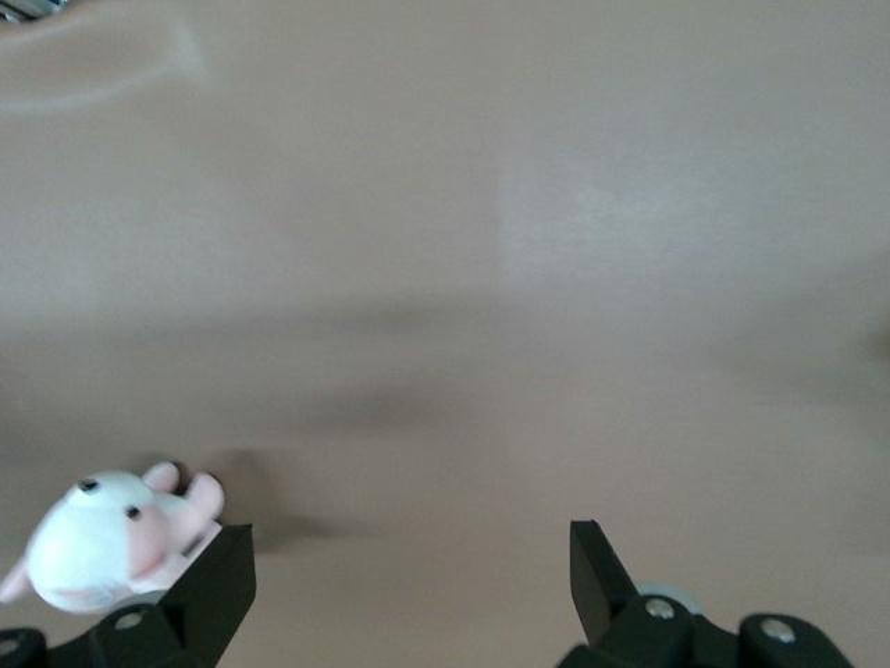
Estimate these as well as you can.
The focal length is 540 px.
Need the left-right offset of the pink toy near x=118, y=539 wrt the fingertips. Measure in centimetres.
Answer: left 26.3 centimeters
How far away along the pointing direction is the pink toy near x=118, y=539 from the gripper fingertips (centimetres)?
Answer: about 27.1 centimeters
For alignment with the pink toy near x=118, y=539, how much vertical motion in the tool frame does the gripper need (centimetres)?
Answer: down 14.2 centimeters
